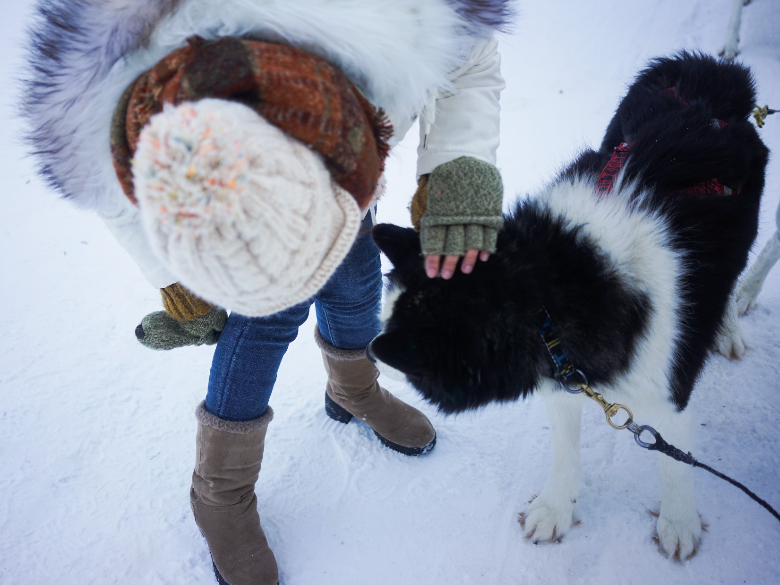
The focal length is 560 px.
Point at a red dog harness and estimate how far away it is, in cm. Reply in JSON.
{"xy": [684, 193], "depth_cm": 94.0}
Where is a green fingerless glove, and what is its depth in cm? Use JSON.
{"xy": [461, 207], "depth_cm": 74.9}
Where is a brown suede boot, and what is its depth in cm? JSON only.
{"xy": [372, 402], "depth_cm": 116.5}
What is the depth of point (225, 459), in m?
0.947
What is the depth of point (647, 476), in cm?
110.1
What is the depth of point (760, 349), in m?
1.299
